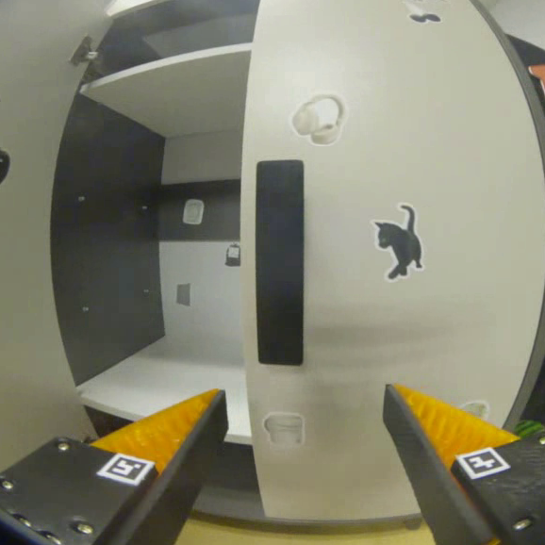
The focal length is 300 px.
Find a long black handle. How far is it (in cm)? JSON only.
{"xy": [281, 173], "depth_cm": 16.9}
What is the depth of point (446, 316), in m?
0.201
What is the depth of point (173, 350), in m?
0.426
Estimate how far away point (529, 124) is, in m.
0.171
